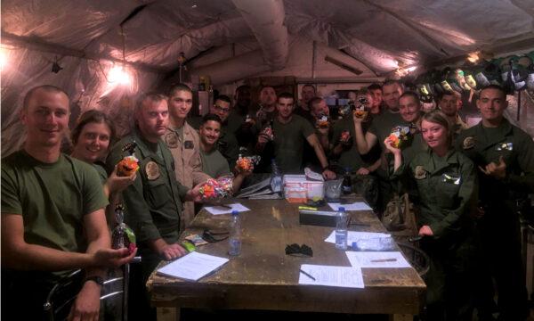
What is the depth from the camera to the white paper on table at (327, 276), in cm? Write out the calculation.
Edges: (298, 274), (363, 278)
Real size across the view ~ 34.1 cm
Size in pixels = sqrt((363 - 298)**2 + (278 - 274)**2) = 65 px
Focal length ~ 390 px
Distance = focal length * real size / size in pixels = 390 * 34.1 / 65 = 204.6 cm
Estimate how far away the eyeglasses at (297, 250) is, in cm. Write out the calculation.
Edges: (284, 248), (312, 251)
Real size across the view ~ 17.4 cm
Size in pixels = sqrt((312 - 284)**2 + (251 - 248)**2) = 28 px
Distance = focal length * real size / size in pixels = 390 * 17.4 / 28 = 242.4 cm
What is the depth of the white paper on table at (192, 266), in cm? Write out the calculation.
Edges: (157, 271), (228, 259)
Real size across the view ~ 40.6 cm
Size in pixels = sqrt((228 - 157)**2 + (271 - 259)**2) = 72 px
Distance = focal length * real size / size in pixels = 390 * 40.6 / 72 = 219.9 cm
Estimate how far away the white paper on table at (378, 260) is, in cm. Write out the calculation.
Edges: (348, 259), (407, 260)
Real size across the view ~ 35.1 cm
Size in pixels = sqrt((407 - 348)**2 + (260 - 259)**2) = 59 px
Distance = focal length * real size / size in pixels = 390 * 35.1 / 59 = 232.0 cm
